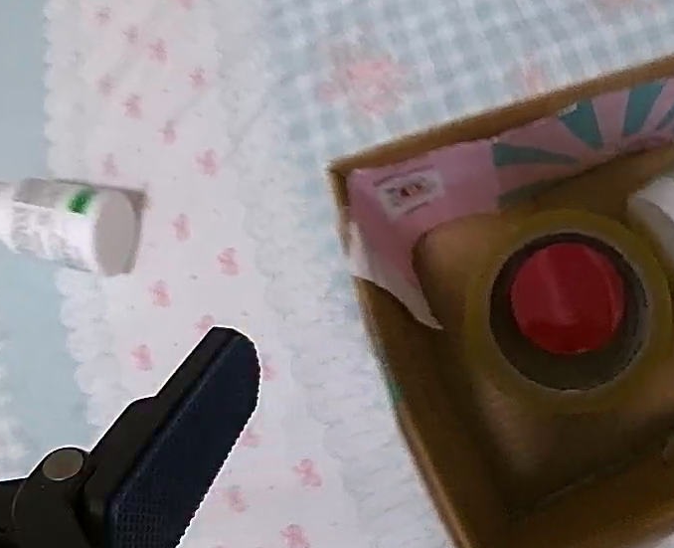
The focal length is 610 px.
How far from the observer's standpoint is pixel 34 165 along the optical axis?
0.410 metres

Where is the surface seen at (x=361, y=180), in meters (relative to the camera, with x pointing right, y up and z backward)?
(0.010, 0.038, -0.248)

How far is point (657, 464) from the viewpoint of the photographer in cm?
24.1

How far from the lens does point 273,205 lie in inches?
14.13

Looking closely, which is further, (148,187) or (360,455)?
(148,187)

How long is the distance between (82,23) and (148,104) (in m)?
0.116

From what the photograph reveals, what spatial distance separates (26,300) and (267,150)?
205mm

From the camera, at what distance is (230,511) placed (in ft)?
1.083

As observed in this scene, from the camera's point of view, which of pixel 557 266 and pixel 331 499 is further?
pixel 331 499

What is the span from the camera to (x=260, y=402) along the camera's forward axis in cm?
33.9

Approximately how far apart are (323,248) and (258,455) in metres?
0.124

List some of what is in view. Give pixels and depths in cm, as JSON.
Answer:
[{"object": "red core", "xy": [569, 300], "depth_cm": 25.6}, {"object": "green-marked label", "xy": [67, 223], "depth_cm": 34.3}]

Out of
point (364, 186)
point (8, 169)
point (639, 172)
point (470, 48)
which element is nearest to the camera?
point (364, 186)

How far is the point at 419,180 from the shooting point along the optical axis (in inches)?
10.26

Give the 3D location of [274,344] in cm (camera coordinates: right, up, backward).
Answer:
(-3.6, -4.0, -34.3)

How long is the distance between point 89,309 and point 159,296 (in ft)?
0.179

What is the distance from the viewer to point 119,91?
0.405 m

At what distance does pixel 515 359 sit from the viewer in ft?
0.850
